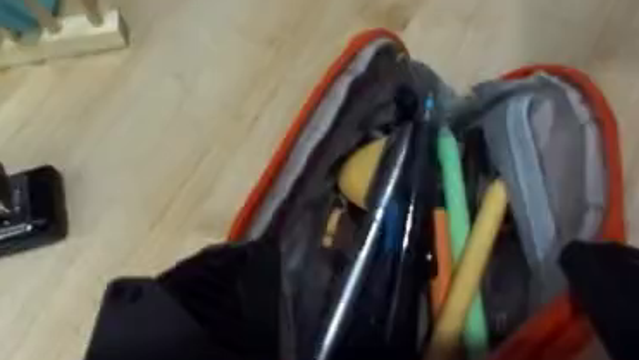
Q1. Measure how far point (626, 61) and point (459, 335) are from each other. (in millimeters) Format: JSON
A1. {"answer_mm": 180}

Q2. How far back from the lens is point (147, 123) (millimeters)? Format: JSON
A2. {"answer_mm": 344}

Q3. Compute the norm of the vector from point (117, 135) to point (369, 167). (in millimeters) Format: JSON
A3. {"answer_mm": 148}

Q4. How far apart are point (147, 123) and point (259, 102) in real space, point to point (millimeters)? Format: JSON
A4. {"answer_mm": 64}

